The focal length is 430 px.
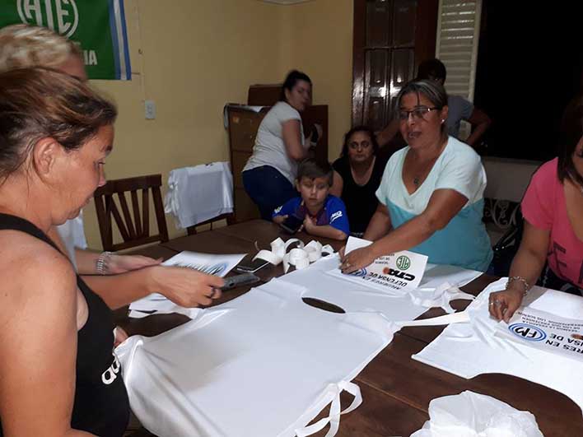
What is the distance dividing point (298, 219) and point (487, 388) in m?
1.31

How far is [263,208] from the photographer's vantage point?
3.02m

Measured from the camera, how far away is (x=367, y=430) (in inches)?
28.7

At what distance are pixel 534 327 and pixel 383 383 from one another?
17.5 inches

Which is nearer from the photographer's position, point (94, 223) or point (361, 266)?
point (361, 266)

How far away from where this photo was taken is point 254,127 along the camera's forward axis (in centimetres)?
373

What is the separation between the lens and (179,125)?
12.0 feet

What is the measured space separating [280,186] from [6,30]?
6.69 ft

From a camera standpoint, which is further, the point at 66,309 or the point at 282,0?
the point at 282,0

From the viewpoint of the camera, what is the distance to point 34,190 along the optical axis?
1.98 feet

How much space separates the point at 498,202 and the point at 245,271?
281 centimetres

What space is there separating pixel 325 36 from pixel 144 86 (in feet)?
5.85

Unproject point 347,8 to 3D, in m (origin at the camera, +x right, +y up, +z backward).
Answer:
(0.51, 1.89, -3.89)

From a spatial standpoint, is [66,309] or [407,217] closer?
[66,309]

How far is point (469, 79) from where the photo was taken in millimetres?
3462

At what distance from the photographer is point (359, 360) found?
918 millimetres

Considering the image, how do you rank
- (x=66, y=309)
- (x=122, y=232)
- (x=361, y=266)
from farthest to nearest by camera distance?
(x=122, y=232) → (x=361, y=266) → (x=66, y=309)

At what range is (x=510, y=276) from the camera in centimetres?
128

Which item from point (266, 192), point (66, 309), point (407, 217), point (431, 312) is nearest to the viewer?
point (66, 309)

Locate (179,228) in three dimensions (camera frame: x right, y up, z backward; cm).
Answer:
(-93, -8, -358)

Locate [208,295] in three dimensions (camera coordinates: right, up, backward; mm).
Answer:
(-184, -172, -957)

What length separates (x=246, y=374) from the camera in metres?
0.87

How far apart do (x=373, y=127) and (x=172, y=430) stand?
319 centimetres
